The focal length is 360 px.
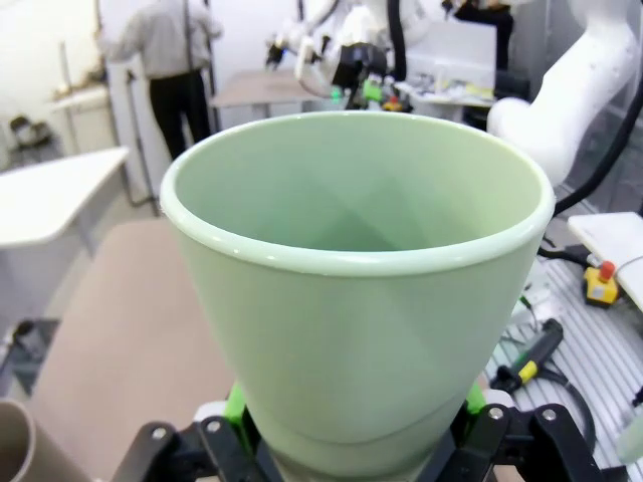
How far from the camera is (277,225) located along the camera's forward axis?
11.4 cm

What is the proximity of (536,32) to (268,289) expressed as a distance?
4038mm

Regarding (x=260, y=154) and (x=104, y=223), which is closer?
(x=260, y=154)

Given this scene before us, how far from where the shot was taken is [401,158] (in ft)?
0.363

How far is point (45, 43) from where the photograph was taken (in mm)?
2883

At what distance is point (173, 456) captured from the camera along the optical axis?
0.270 ft

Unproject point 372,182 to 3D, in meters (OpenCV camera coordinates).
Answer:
(0.017, -0.021, 0.117)

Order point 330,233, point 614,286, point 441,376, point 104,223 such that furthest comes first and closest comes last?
1. point 104,223
2. point 614,286
3. point 330,233
4. point 441,376

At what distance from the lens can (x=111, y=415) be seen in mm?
356

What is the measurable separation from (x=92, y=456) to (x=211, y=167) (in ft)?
1.335

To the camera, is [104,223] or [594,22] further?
[104,223]

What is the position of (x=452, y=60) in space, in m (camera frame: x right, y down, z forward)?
(0.729, -1.030, 1.753)

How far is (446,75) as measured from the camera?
182.7 cm

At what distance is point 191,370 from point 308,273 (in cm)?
43.1

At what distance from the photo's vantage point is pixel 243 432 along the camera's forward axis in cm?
10.0

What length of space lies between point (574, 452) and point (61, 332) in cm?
60.9

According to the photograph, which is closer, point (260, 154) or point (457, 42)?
point (260, 154)

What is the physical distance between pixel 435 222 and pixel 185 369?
404 millimetres

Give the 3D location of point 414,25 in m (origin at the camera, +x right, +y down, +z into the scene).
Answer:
(0.166, -0.393, 0.552)

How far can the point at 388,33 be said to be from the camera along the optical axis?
574 millimetres

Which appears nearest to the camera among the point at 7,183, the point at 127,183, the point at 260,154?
the point at 260,154

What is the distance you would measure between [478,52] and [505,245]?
6.752ft

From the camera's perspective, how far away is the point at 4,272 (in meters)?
1.865
